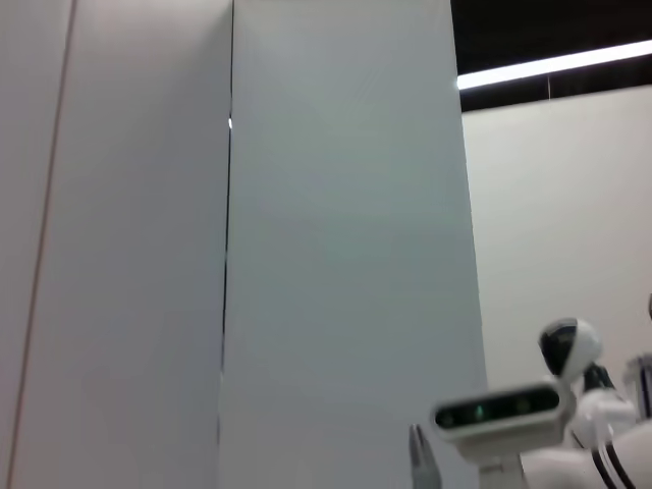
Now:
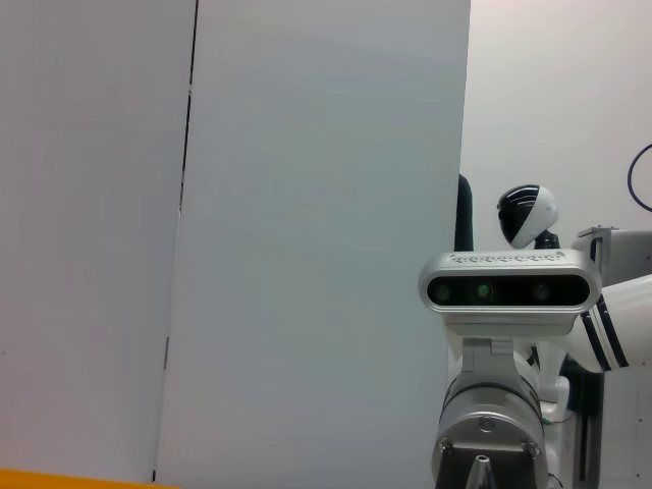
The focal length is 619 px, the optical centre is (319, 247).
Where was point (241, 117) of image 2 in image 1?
[272, 291]
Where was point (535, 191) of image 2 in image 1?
[573, 324]
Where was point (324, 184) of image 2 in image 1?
[353, 344]
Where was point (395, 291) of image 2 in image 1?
[435, 445]
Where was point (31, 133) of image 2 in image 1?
[88, 332]
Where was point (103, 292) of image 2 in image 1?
[152, 472]
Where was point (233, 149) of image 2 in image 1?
[267, 320]
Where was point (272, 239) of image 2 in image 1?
[309, 403]
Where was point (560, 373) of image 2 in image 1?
out of view
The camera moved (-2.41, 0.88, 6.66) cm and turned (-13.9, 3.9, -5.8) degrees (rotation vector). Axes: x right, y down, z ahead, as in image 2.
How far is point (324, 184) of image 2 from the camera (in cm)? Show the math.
Same point in image 1: (353, 344)
Lens distortion: small
Without the rotation = (353, 344) rotated by (13.9, -3.9, 5.8) degrees = (308, 194)
Disparity in x = 308 - 324 = -16 px
Pixels from centre = 308 - 319 = -11 px
Depth = (focal length × move right - pixels from centre × move ahead) / disparity = (619 × (-2.41) - (-11) × 6.66) / (-16) = (-1491.79 - (-73.26)) / (-16) = -1418.53 / (-16) = 88.7 cm
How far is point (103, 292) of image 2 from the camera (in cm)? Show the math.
Same point in image 1: (152, 472)
Lens distortion: small
Without the rotation = (152, 472) rotated by (13.9, -3.9, 5.8) degrees = (102, 297)
Disparity in y = 297 - 292 = 5 px, too small to triangulate
Estimated depth ≈ 71.3 cm
